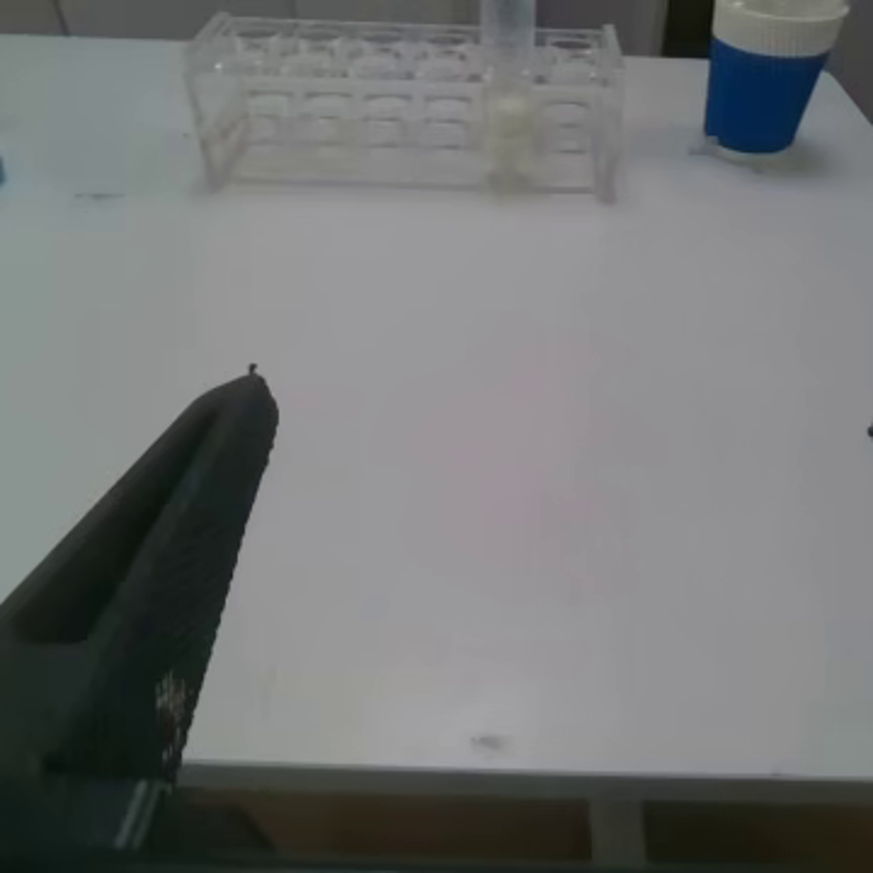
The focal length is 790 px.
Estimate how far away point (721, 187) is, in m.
0.480
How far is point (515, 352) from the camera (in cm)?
36.1
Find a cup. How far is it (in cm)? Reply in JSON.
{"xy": [774, 35], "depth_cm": 44.7}
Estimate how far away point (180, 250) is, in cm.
41.4
